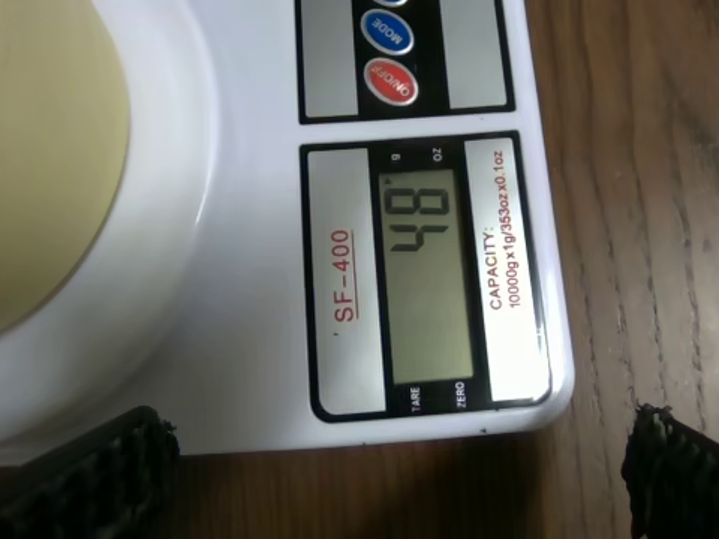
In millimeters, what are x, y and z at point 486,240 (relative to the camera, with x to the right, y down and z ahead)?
(31, -7, 117)

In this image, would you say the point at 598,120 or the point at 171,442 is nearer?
the point at 171,442

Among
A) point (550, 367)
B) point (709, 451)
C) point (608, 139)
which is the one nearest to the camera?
point (709, 451)

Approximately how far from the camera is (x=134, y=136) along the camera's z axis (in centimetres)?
11.3

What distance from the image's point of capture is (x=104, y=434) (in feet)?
0.277

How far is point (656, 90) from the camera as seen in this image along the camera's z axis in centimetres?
13.1

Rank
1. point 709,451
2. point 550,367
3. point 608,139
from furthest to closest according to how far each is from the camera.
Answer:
point 608,139 → point 550,367 → point 709,451

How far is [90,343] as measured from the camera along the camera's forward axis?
0.113 m

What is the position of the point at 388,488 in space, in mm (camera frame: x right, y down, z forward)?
(8, 57, 126)

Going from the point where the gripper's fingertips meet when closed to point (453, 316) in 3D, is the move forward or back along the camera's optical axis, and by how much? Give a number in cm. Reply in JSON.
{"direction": "forward", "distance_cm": 1.9}

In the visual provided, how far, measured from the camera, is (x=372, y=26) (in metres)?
0.130

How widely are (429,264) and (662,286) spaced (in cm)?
6.4

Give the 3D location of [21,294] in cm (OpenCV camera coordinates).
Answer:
(-6.4, 0.5, 9.8)

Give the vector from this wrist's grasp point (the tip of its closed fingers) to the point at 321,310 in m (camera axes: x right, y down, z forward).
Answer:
(-0.017, -0.024, 0.022)

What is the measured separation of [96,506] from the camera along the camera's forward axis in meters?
0.082

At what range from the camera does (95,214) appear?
10.3 centimetres

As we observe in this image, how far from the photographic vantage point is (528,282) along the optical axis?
114mm

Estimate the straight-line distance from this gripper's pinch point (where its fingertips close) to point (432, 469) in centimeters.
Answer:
3.7

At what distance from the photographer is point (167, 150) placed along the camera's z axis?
0.115 meters

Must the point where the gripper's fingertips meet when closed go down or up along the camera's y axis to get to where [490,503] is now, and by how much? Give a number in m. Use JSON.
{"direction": "down", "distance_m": 0.026}

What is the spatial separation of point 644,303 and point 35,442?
0.154 meters

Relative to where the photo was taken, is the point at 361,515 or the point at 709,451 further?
the point at 361,515

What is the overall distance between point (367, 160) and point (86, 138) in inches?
2.36

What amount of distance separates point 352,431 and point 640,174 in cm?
10.3

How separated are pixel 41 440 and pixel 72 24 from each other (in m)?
0.091

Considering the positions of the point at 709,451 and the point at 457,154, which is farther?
the point at 457,154

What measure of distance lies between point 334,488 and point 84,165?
0.095 m
